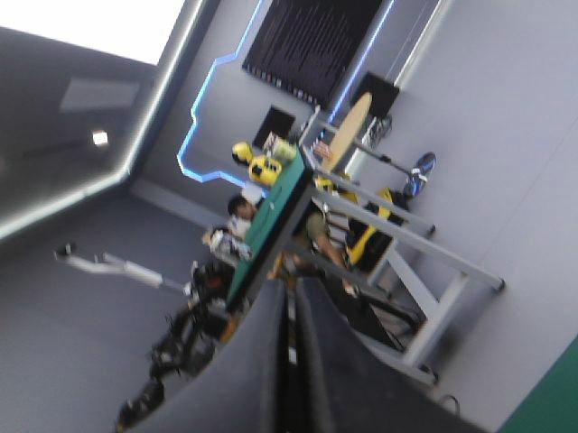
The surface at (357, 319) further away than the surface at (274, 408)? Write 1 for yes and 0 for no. 1
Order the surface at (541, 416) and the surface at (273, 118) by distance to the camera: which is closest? The surface at (541, 416)
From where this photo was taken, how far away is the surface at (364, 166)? 4.04 m
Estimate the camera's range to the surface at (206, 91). 4.76 m
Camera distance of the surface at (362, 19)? 4.47 m
